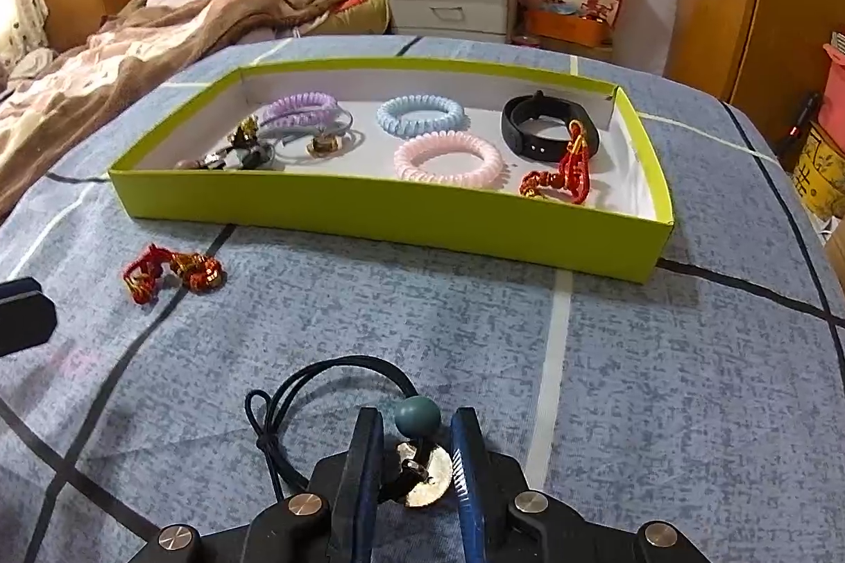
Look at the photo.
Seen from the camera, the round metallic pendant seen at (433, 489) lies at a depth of 11 cm.
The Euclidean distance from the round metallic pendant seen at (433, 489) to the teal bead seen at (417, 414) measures 2 cm.
